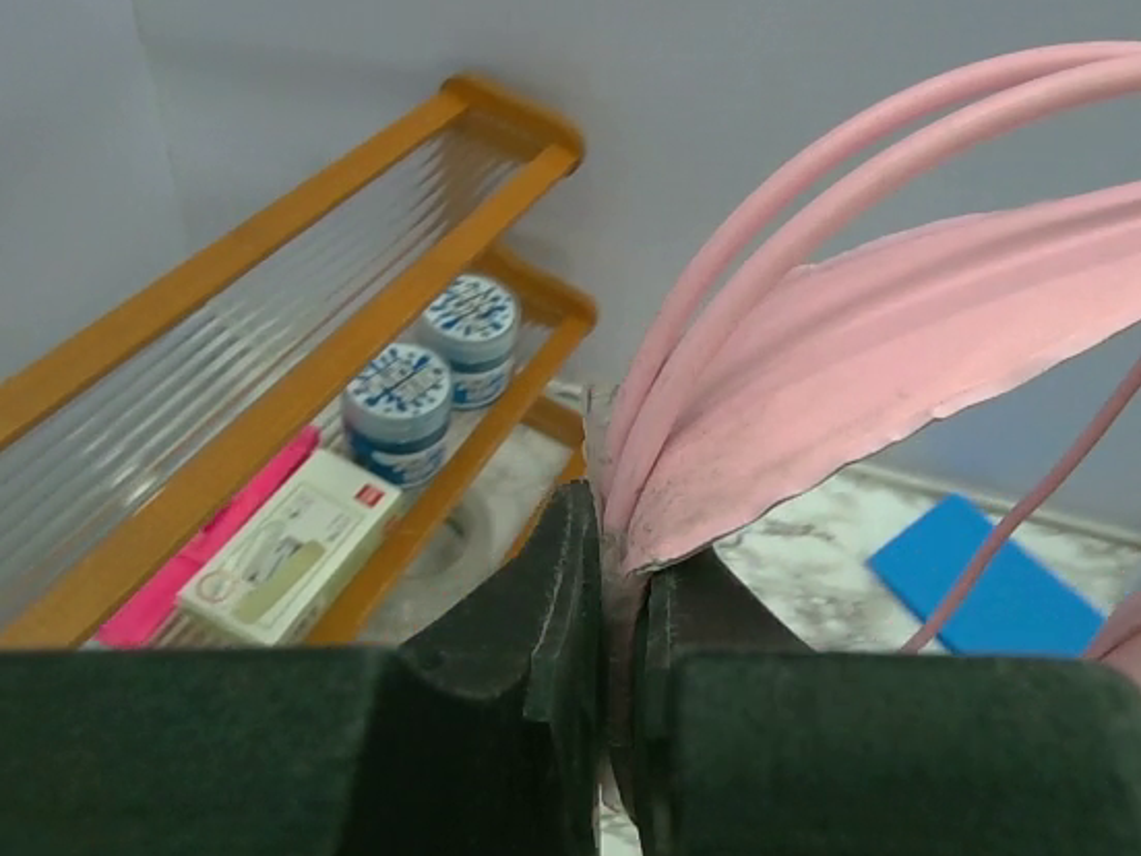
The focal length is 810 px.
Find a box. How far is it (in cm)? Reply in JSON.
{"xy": [282, 569], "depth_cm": 42.0}
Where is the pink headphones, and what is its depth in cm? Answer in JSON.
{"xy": [741, 404], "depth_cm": 11.1}
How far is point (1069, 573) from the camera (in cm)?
82.6
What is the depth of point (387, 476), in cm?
49.1
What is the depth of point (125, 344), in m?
0.364
